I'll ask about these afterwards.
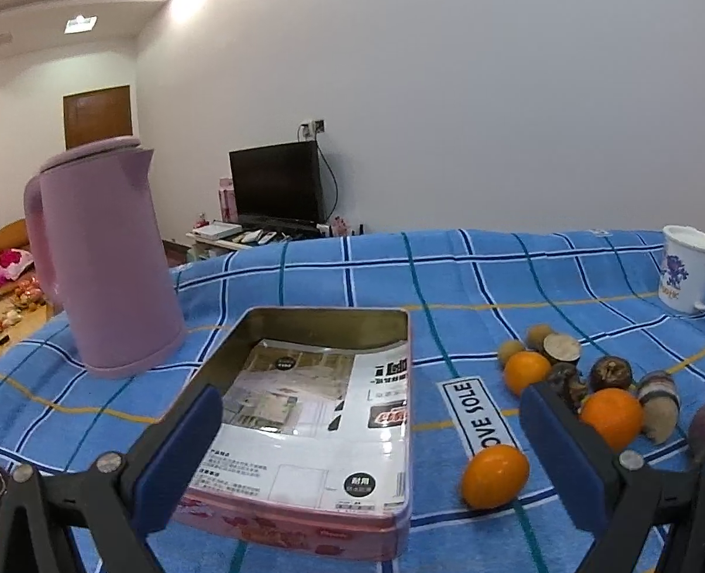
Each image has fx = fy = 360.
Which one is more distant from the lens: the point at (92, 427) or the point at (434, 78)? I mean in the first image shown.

The point at (434, 78) sits farther back.

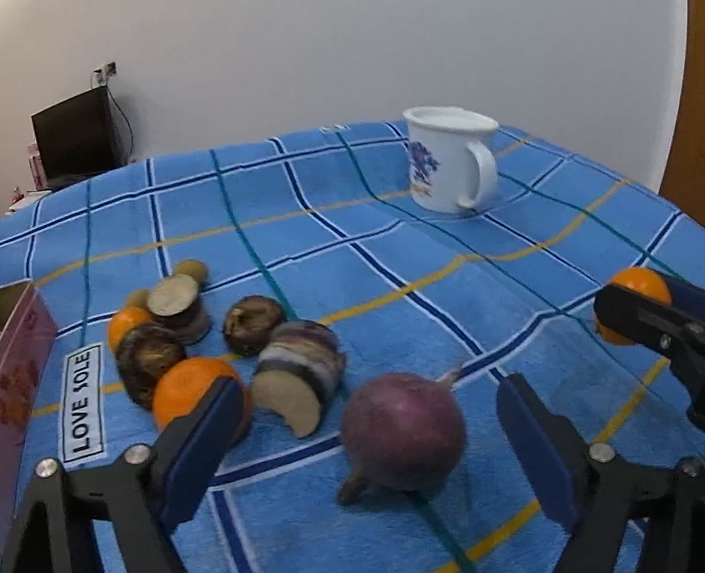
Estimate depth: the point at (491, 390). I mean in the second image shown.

Around 17.4 centimeters.

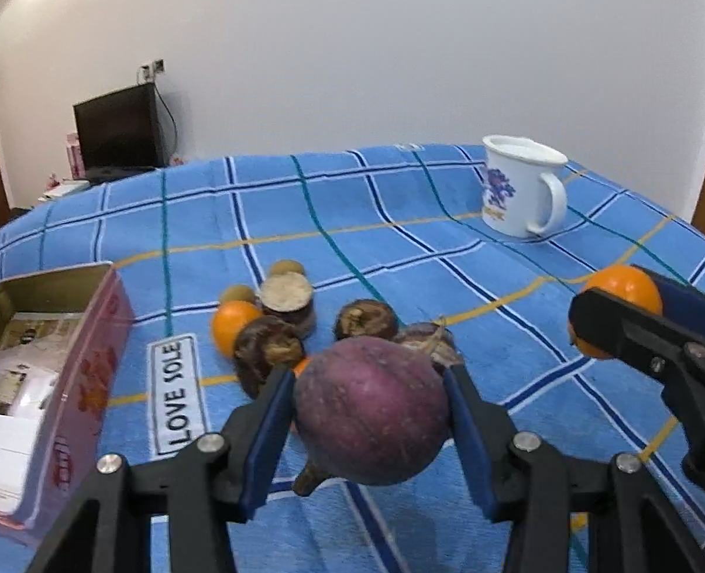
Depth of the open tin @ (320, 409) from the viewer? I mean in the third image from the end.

26.0 centimeters from the camera.

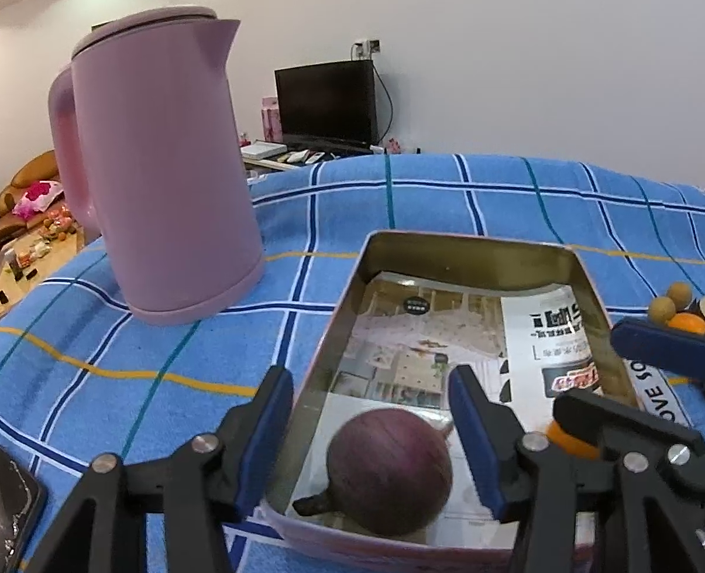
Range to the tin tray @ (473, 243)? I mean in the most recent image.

Estimated at 23.7 centimeters.

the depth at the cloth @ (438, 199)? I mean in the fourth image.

32.6 centimeters from the camera.

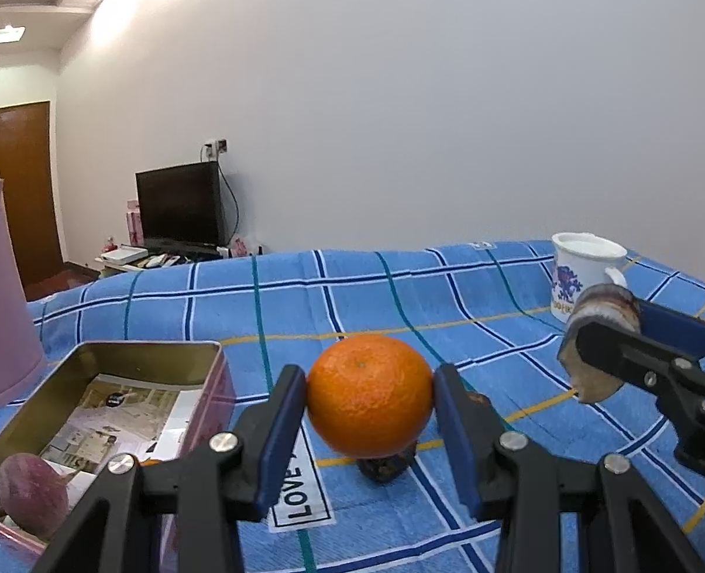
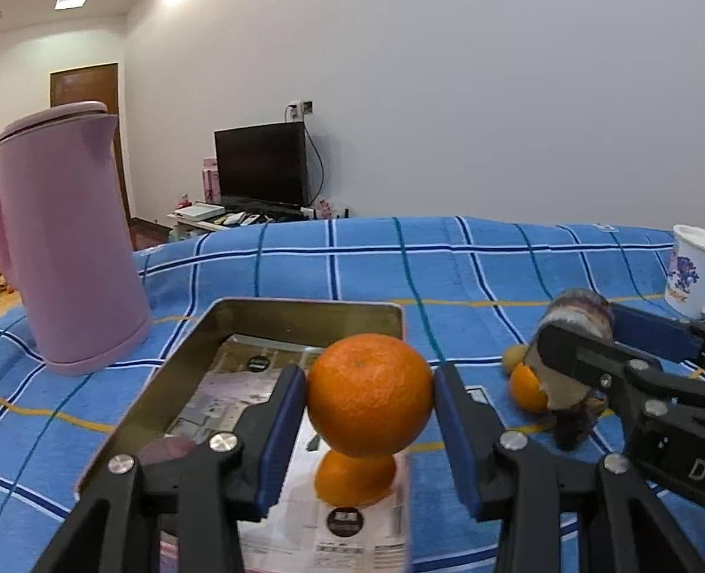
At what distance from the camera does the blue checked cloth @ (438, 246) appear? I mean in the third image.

33.2 centimeters from the camera.

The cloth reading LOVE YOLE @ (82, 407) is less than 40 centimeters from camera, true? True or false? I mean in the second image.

True.

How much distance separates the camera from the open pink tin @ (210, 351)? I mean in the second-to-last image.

Close to 26.5 centimeters.

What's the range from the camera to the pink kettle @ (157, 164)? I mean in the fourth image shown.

That's 19.9 centimeters.

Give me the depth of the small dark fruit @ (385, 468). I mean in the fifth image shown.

Somewhere near 18.5 centimeters.

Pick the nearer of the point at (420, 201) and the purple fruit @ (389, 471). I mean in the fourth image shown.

I'd say the purple fruit @ (389, 471).

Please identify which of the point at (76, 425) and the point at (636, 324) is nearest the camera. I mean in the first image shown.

The point at (76, 425) sits closer.

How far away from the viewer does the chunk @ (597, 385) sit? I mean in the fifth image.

12.6 centimeters, roughly.

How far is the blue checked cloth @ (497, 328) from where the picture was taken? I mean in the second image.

20.8 centimeters, roughly.

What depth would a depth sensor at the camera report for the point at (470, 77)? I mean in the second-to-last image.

About 113.3 centimeters from the camera.

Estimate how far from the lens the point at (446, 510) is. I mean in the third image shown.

About 13.2 centimeters.

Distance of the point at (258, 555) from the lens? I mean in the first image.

Roughly 14.7 centimeters.

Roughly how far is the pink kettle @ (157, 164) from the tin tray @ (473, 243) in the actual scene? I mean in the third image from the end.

Just about 22.1 centimeters.

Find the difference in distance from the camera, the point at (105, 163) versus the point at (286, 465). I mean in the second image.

That's about 124.4 centimeters.

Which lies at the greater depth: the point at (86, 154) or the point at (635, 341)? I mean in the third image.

The point at (86, 154), I'd say.

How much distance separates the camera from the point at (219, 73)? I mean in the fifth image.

158.5 centimeters or so.

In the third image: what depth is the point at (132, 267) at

I'd say 28.5 centimeters.

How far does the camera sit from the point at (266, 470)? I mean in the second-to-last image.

The point at (266, 470) sits about 7.2 centimeters away.

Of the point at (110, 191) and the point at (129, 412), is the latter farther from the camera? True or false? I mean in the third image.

False.

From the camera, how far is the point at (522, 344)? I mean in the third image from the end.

It's 20.9 centimeters away.

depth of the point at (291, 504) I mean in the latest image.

Close to 16.0 centimeters.

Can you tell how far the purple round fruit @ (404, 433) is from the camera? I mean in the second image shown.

Depth: 11.5 centimeters.

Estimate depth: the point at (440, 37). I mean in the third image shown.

101.1 centimeters.

